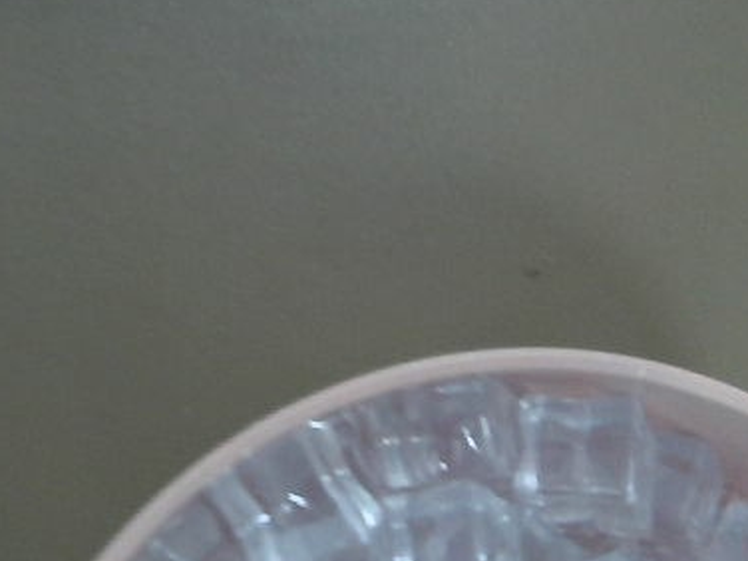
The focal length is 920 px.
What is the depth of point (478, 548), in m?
0.19
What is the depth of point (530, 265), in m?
0.26
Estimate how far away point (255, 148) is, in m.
0.26
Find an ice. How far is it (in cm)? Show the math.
Position in the image: (585, 428)
Edge pixels: (518, 466), (653, 466)
Apparent span = 653 - 518 = 135 px
Actual span ~ 2.8 cm
Distance from the camera = focal length * actual span / apparent span = 920 * 2.8 / 135 = 19.1 cm
